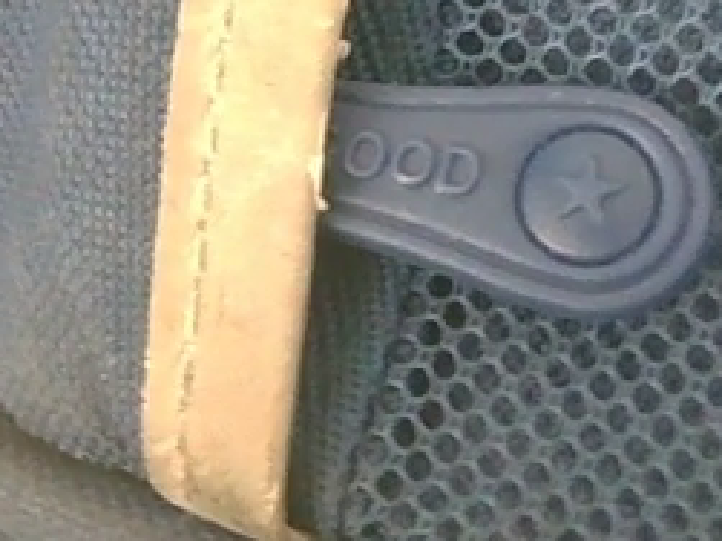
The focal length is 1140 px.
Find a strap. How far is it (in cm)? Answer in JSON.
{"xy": [257, 50], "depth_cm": 6.8}
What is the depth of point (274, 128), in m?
0.07
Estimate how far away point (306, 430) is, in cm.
7.1
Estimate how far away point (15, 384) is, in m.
0.08
